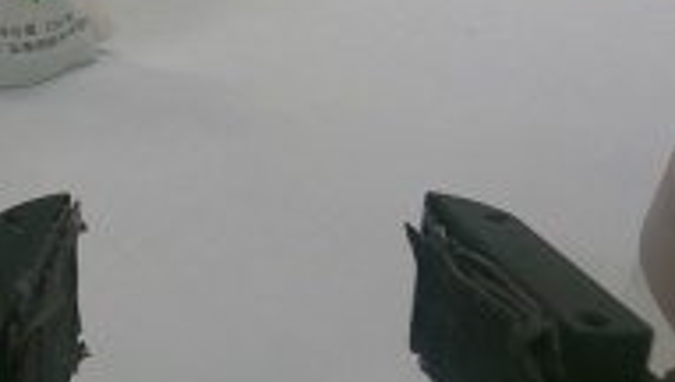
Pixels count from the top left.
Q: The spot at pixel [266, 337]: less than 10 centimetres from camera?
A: no
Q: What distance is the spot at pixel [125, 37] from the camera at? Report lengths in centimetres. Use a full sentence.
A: The estimated depth of the spot at pixel [125, 37] from the camera is 37.5 centimetres.
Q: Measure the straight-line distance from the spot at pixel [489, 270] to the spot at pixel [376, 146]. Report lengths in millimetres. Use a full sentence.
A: The distance separating the spot at pixel [489, 270] and the spot at pixel [376, 146] is roughly 214 millimetres.
